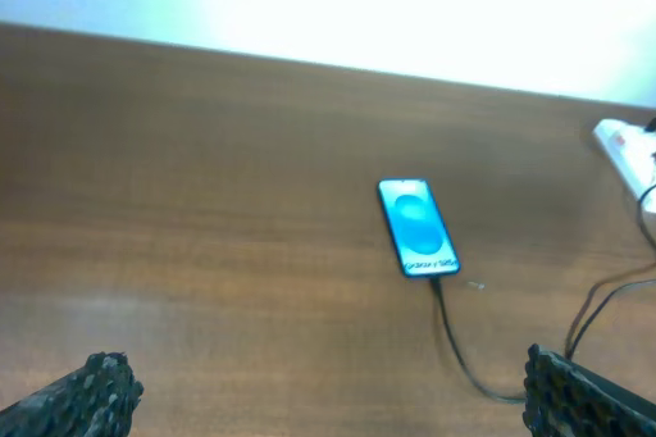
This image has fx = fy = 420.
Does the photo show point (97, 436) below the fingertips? yes
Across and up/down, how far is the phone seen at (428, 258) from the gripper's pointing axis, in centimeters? 11.7 cm to the right and 19.2 cm down
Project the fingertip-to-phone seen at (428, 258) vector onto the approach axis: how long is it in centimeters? ~38.1 cm
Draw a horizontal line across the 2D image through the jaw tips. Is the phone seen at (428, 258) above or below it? above
